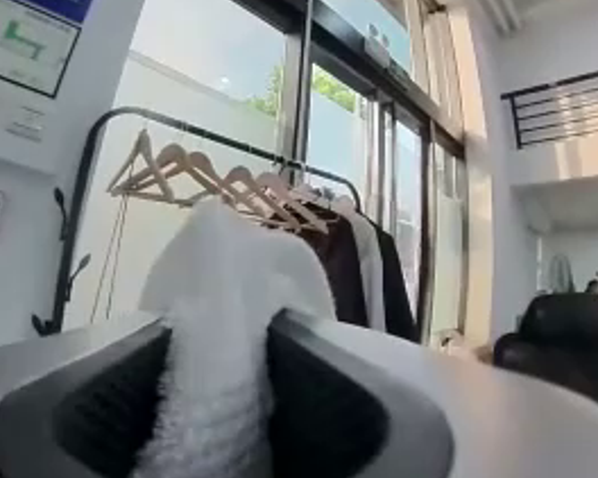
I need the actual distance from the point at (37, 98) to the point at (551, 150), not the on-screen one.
approximately 5.16 m

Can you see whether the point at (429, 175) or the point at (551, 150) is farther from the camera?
the point at (551, 150)

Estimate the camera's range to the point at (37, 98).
approximately 0.59 m

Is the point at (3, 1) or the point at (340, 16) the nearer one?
the point at (3, 1)

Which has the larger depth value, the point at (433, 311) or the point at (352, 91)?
the point at (433, 311)

